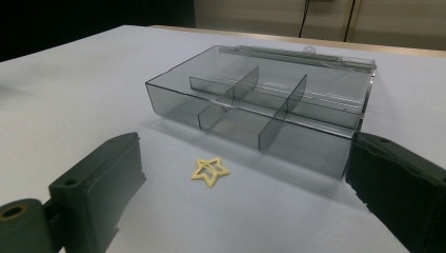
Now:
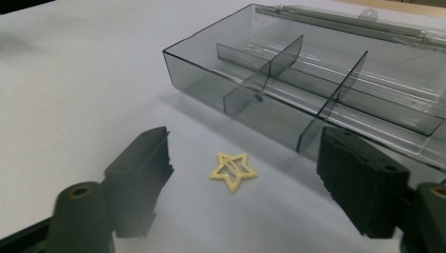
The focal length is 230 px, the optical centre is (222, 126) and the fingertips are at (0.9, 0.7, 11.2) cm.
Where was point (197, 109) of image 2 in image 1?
[176, 129]
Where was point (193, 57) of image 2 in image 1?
[170, 87]
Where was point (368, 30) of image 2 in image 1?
[304, 59]
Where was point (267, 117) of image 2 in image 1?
[235, 127]
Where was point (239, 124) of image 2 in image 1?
[213, 138]
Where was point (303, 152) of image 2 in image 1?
[265, 150]
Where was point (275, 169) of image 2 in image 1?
[243, 166]
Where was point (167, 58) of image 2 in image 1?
[149, 88]
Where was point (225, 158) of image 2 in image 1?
[203, 163]
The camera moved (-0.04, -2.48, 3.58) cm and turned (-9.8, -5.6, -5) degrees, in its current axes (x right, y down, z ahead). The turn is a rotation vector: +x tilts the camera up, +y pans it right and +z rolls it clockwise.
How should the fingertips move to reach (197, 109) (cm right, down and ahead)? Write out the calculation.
In image 1: (176, 129)
Lens distortion: small
With the camera's turn undone = (176, 129) rotated by (9.8, 5.6, 5) degrees = (200, 87)
Shift in y = 87 - 109 = -22 px
Pixels from centre = 87 - 126 = -39 px
Depth = (focal length × move down - pixels from centre × move ahead) / shift = (230 × (-2.48) - (-39) × 3.58) / (-22) = (-570.4 - (-139.62)) / (-22) = -430.78 / (-22) = 19.6 cm
Right of the camera = (x - centre x) × depth / focal length = (197 - 222) × 19.6 / 230 = -2.1 cm
Down from the camera = (y - centre y) × depth / focal length = (109 - 126) × 19.6 / 230 = -1.4 cm
Offset = (right, down, depth) - fingertips = (-2.1, -1.4, 19.6) - (0.9, 0.7, 11.2) = (-3.0, -2.1, 8.4) cm
Between the fingers? no
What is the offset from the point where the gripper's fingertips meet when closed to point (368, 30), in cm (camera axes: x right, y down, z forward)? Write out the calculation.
In image 1: (304, 59)
Lens distortion: small
With the camera's turn undone = (304, 59) rotated by (9.8, 5.6, 5) degrees = (345, 19)
Shift in x = 345 - 368 = -23 px
Pixels from centre = 345 - 222 = 123 px
Depth = (focal length × move right - pixels from centre × move ahead) / shift = (230 × (-0.04) - 123 × 3.58) / (-23) = (-9.2 - 440.34) / (-23) = -449.54 / (-23) = 19.5 cm
Right of the camera ≈ 12.6 cm
Down from the camera ≈ -8.3 cm
Offset = (right, down, depth) - fingertips = (12.6, -8.3, 19.5) - (0.9, 0.7, 11.2) = (11.7, -9.0, 8.3) cm
Between the fingers? no
